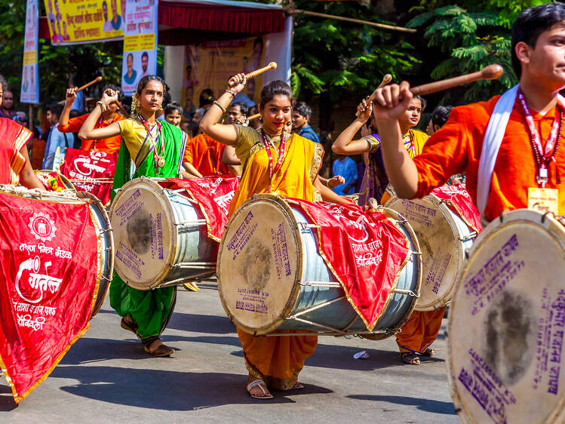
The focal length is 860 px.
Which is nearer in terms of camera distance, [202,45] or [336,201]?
[336,201]

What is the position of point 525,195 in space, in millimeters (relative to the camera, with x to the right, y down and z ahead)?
(796, -56, 2805)

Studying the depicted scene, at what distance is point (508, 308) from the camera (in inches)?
99.8

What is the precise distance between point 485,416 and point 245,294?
242 centimetres

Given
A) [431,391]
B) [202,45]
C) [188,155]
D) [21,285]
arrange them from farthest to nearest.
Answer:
[202,45] → [188,155] → [431,391] → [21,285]

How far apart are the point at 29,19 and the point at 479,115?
53.2 feet

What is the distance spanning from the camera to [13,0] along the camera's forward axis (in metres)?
20.0

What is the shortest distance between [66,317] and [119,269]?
5.36ft

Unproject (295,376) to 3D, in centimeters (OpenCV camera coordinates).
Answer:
(8, 101, 523)

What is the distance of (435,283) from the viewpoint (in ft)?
20.0

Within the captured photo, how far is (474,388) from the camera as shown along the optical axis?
2621 mm

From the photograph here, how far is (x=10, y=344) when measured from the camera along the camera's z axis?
457 cm

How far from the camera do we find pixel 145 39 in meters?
13.2

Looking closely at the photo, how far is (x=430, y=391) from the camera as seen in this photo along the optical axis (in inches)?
212

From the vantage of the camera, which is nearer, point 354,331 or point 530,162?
point 530,162

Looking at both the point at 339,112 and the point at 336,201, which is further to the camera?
the point at 339,112

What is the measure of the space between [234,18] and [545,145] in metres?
11.2

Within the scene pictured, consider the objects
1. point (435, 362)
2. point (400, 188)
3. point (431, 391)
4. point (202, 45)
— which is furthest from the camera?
point (202, 45)

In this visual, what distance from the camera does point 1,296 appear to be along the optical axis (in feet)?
14.8

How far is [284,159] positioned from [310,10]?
9.26 m

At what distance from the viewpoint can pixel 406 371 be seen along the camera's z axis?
5.98 meters

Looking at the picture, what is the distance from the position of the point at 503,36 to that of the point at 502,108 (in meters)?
10.5

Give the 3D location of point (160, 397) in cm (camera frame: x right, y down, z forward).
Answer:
(-71, 108, 495)
